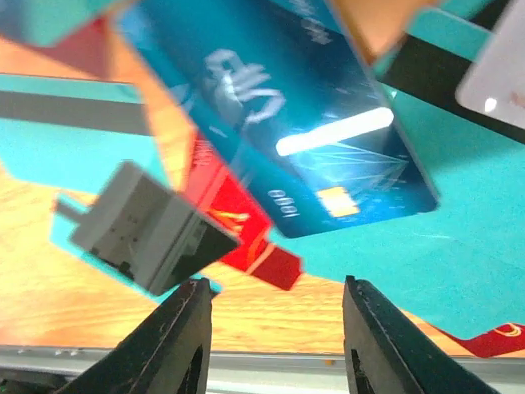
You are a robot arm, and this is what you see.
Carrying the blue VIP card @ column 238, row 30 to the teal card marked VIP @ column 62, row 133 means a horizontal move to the left in the frame.
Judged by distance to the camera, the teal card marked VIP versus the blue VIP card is farther.
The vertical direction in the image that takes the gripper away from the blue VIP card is down.
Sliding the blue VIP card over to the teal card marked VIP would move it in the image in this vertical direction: down.
